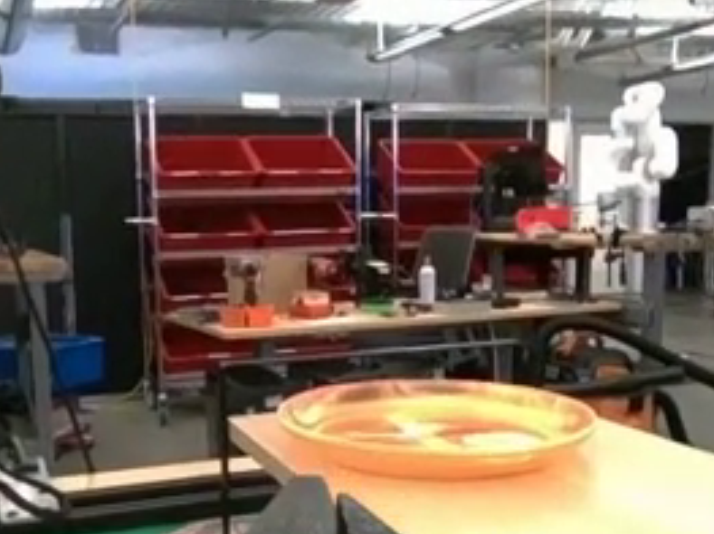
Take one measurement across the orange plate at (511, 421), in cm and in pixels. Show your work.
True size ≈ 14.2 cm
Edges: (289, 429), (593, 429)
Size in pixels = 593 − 289 = 304 px
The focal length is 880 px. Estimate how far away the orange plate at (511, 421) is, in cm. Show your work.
Depth = focal length × true size ÷ size in pixels = 880 × 14.2 ÷ 304 = 41.1 cm
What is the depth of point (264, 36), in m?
5.110
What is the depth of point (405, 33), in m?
5.236
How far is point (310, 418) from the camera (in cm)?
45.0
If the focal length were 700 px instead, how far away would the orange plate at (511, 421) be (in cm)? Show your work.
Depth = focal length × true size ÷ size in pixels = 700 × 14.2 ÷ 304 = 32.7 cm
